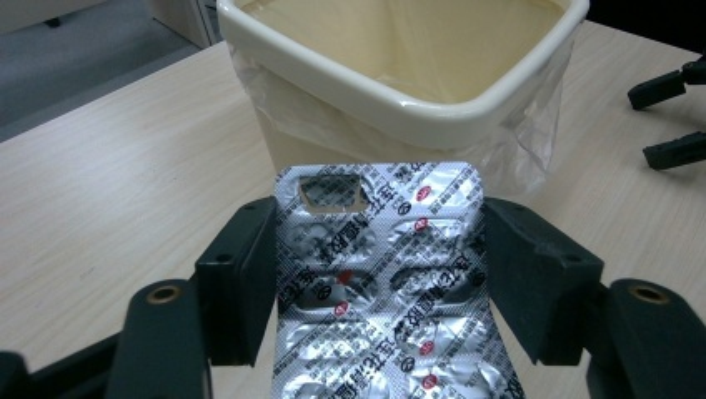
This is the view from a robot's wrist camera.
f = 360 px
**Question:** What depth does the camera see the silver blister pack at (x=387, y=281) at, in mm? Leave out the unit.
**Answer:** 94

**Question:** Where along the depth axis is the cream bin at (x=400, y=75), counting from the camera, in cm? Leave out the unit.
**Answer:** 31.8

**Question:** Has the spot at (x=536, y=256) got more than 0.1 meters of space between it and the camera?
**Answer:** No

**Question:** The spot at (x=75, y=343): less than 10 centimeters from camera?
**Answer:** No

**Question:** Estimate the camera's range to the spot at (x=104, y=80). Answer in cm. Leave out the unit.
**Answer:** 157.7

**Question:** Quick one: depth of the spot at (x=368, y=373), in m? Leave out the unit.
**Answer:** 0.082

